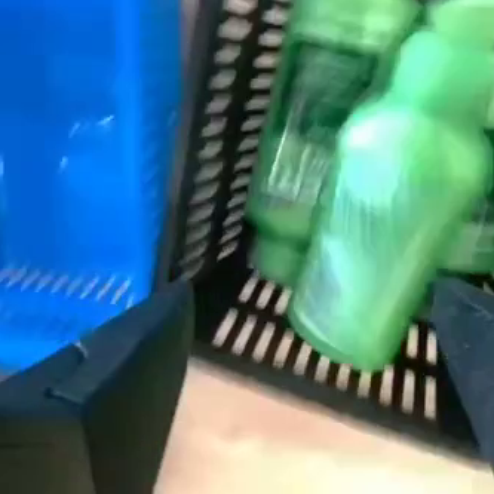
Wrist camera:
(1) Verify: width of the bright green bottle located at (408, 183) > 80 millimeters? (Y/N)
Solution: N.
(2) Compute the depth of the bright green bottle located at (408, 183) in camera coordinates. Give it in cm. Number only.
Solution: 12.2
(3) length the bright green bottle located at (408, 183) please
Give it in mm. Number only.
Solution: 94
